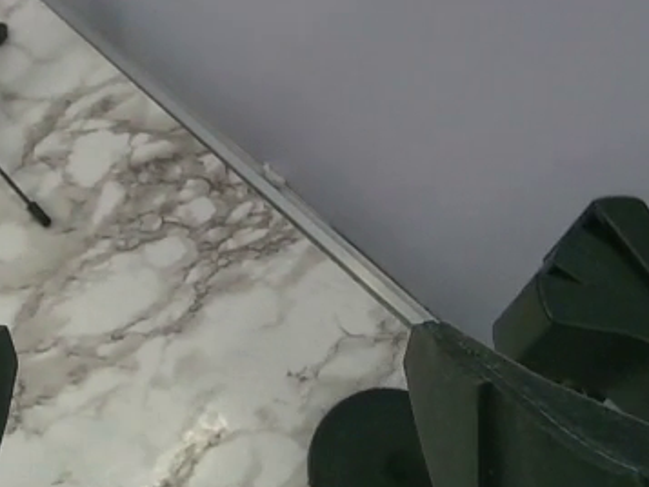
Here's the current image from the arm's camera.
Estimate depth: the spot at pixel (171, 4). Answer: 55.3 centimetres
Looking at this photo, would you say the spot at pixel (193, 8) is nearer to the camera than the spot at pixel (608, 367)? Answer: no
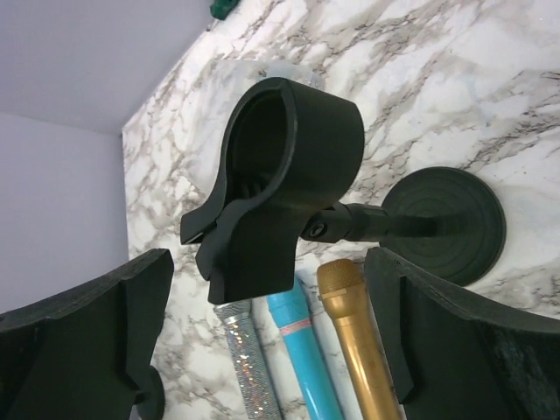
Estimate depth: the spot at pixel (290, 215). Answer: 14.7 centimetres
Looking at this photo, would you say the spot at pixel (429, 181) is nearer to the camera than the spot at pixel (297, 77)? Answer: yes
